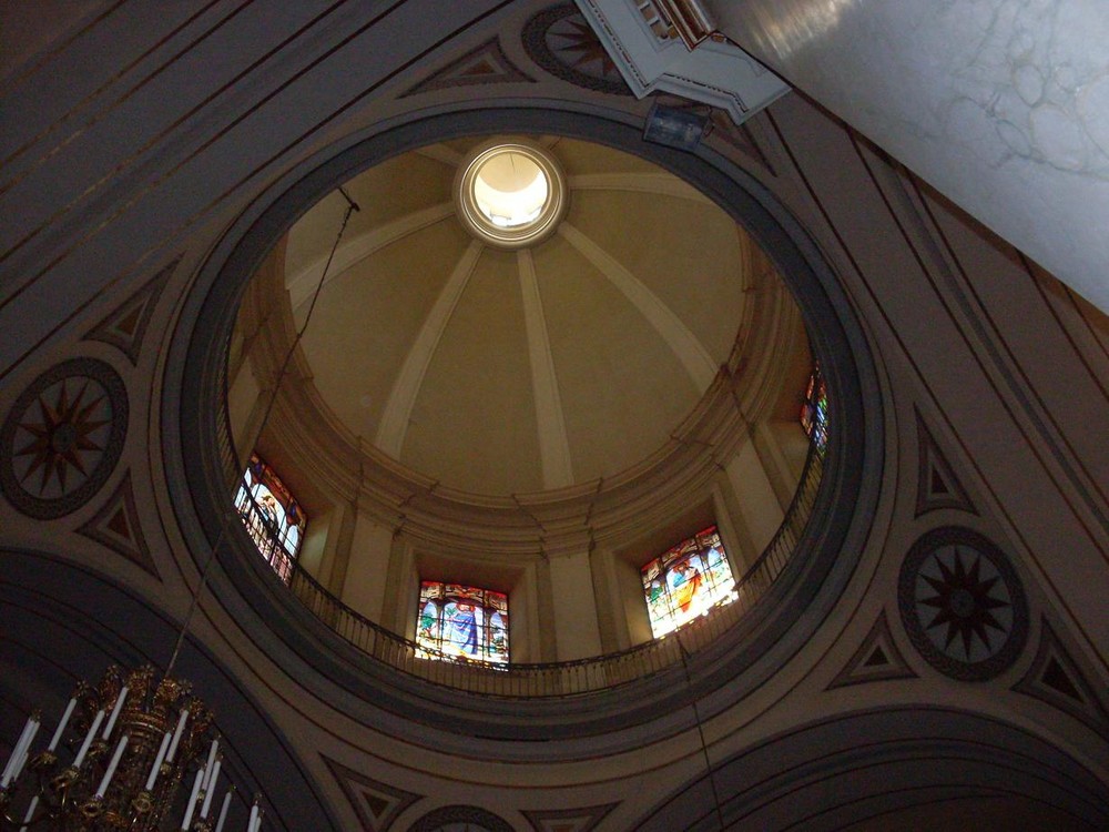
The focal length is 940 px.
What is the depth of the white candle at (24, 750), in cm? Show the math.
Edge pixels: (36, 720), (13, 779)
Real size ≈ 30.3 cm
Apparent size = √((36 − 13)² + (779 − 720)²) = 63 px
Depth = focal length × real size ÷ apparent size = 940 × 30.3 ÷ 63 = 452.1 cm
